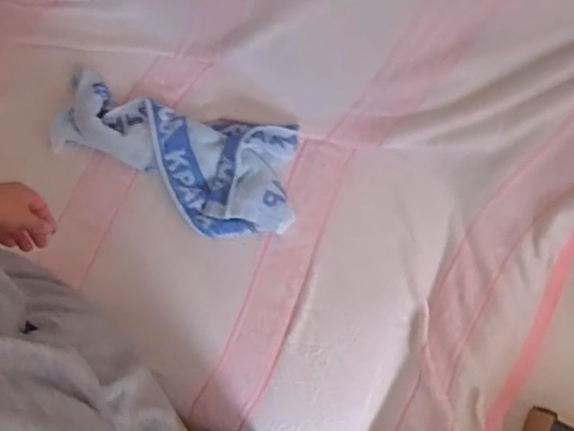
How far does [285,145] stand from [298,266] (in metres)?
0.20

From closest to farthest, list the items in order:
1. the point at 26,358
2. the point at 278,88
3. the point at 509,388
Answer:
the point at 26,358
the point at 509,388
the point at 278,88

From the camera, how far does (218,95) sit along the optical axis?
97.2 centimetres

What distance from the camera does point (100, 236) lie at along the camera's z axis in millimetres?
945

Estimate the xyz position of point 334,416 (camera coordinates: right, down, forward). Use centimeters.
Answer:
(7.4, 30.4, 88.0)

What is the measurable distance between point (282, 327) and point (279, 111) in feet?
1.16

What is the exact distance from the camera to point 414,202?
0.95 metres

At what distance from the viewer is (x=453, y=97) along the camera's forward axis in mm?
789

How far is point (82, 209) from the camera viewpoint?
953 millimetres

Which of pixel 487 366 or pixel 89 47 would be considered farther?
pixel 89 47

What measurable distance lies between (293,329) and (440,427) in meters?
0.26

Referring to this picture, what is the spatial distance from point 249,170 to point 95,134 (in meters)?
0.25

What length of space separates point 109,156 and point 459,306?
2.043 ft

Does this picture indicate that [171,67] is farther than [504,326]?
Yes

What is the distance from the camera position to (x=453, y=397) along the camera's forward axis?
2.785 feet

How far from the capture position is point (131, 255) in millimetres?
942

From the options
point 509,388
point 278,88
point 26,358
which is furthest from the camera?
point 278,88

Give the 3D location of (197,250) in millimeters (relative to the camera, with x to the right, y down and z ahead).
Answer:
(-143, 56, 941)

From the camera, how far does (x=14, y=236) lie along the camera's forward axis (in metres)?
0.63

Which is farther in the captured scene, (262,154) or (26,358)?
(262,154)

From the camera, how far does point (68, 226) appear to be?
3.113ft

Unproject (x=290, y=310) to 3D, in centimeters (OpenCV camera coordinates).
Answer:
(0.7, 14.8, 90.2)

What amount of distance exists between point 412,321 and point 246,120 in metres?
0.43
